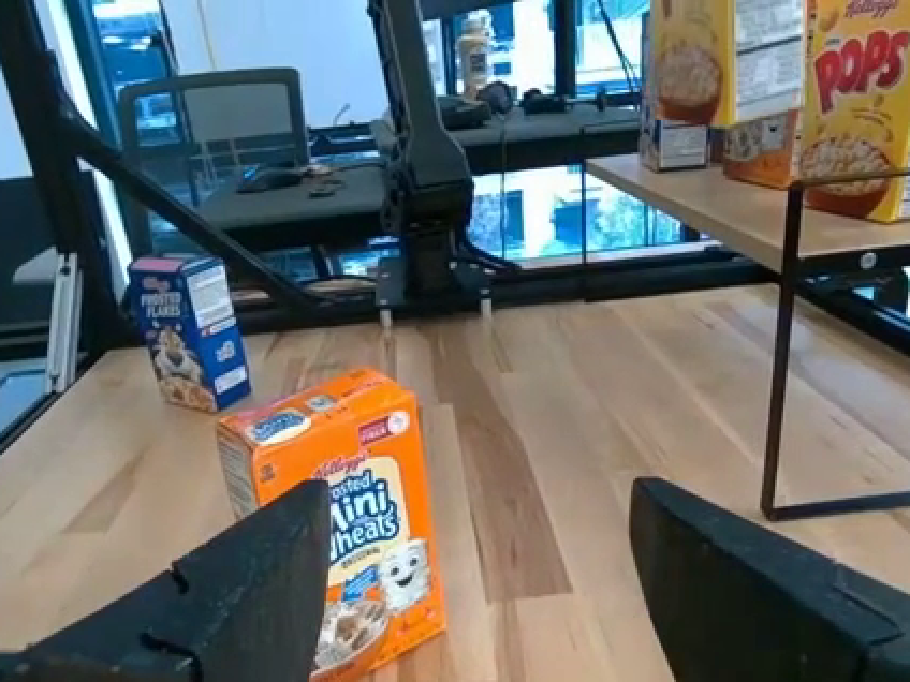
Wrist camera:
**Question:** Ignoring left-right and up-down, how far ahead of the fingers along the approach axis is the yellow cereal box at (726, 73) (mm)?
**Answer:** 263 millimeters.

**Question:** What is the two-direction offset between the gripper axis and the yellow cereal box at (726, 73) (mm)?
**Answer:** Right by 131 millimeters and up by 79 millimeters.

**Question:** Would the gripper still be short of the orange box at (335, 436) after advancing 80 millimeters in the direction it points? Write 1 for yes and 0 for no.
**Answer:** 1

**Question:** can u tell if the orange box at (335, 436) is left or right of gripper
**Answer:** Left.

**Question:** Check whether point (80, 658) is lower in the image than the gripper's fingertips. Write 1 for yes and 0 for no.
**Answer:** 1.

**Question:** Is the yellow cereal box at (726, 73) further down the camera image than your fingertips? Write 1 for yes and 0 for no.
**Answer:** 0.

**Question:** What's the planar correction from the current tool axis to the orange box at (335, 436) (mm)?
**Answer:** Left by 45 millimeters and down by 57 millimeters.

